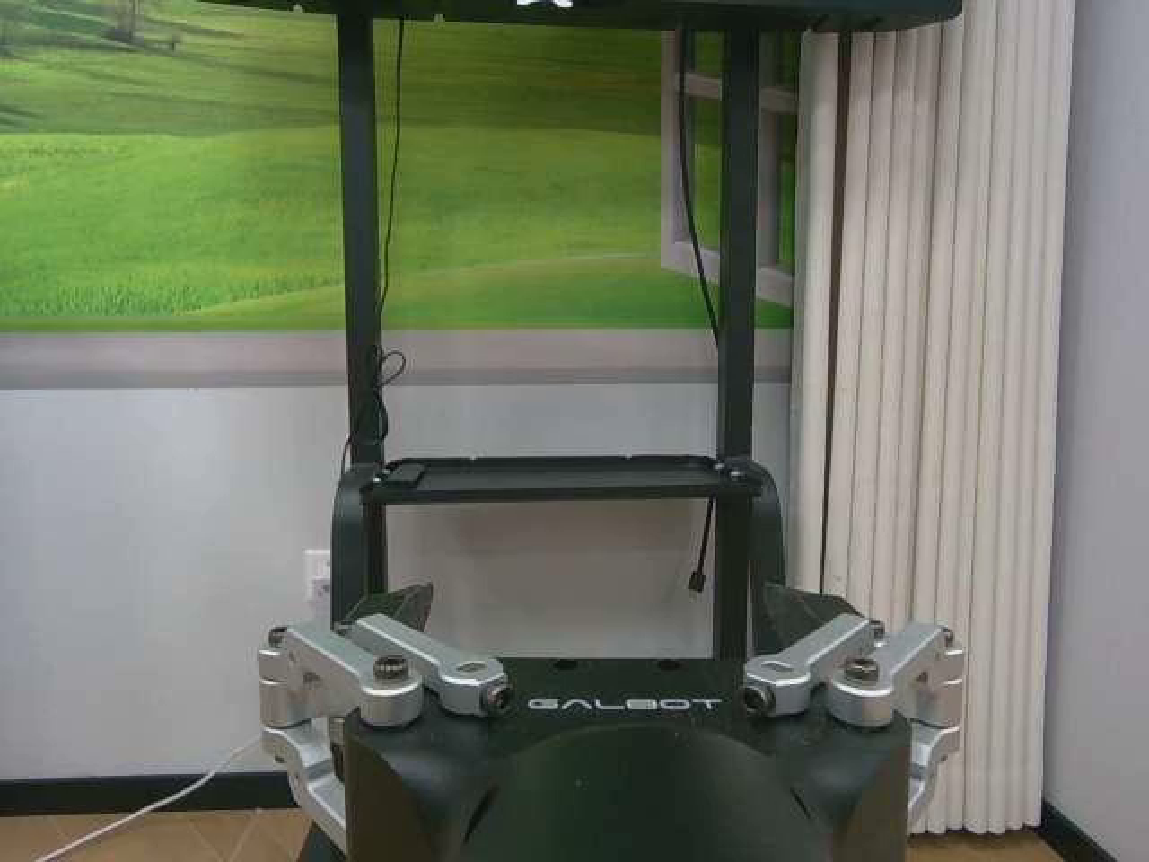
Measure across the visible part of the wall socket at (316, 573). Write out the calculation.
Actual size ≈ 8.0 cm
Opposite edges: (316, 549), (318, 601)
Apparent size = sqrt((318 - 316)^2 + (601 - 549)^2) = 52 px
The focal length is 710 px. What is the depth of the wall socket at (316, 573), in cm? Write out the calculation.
Distance = focal length * actual size / apparent size = 710 * 8.0 / 52 = 109.2 cm
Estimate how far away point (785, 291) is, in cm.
108.4
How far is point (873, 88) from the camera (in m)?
0.93
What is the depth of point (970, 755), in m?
1.02
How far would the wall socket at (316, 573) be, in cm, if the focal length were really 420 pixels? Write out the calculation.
Distance = focal length * actual size / apparent size = 420 * 8.0 / 52 = 64.6 cm
